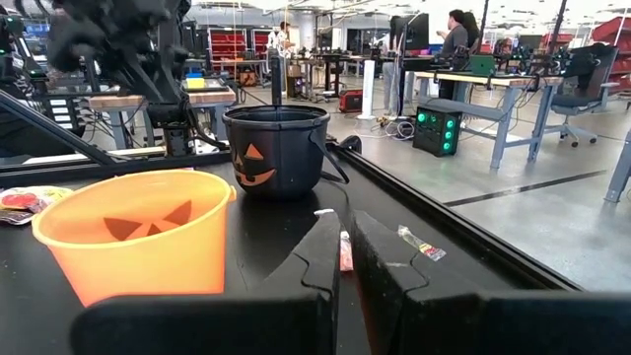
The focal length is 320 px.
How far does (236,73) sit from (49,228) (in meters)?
4.943

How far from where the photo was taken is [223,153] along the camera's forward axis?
0.722 metres

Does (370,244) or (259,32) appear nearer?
(370,244)

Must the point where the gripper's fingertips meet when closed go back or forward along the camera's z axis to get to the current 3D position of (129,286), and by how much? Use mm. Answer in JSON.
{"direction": "forward", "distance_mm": 115}

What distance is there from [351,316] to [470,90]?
11.810 feet

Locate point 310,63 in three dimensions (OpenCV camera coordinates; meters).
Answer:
(-0.050, -1.794, 5.100)

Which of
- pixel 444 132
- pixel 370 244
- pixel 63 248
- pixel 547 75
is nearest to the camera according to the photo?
pixel 370 244

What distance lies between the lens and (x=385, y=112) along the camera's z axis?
188.65 inches

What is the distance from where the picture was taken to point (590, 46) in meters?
2.457

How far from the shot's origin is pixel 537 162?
3140 mm

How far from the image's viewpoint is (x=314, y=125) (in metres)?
0.479

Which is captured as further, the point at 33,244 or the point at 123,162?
the point at 123,162

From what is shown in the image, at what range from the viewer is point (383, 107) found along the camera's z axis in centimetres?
507.2

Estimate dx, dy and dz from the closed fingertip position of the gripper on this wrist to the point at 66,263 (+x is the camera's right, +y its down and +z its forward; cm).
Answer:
(-17.8, 4.1, 10.7)

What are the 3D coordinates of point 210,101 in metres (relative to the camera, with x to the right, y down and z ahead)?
(-0.577, -0.423, 1.798)

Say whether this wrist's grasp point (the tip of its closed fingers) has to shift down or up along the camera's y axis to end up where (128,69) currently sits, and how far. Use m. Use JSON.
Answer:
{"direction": "up", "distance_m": 0.157}

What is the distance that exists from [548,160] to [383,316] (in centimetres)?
391.4

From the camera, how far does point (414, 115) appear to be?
13.380ft

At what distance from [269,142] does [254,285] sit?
0.687ft

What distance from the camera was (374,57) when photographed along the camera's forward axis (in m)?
4.558

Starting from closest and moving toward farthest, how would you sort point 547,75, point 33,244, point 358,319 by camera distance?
point 358,319, point 33,244, point 547,75

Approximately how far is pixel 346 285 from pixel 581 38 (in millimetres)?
5096

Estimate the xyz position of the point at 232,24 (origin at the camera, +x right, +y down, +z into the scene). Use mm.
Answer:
(-1200, -2255, 4733)

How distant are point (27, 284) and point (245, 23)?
510.1 cm

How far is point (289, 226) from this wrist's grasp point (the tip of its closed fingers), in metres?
0.350

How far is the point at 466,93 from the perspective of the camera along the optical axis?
3327 millimetres

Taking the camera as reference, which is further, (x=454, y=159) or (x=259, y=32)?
(x=259, y=32)
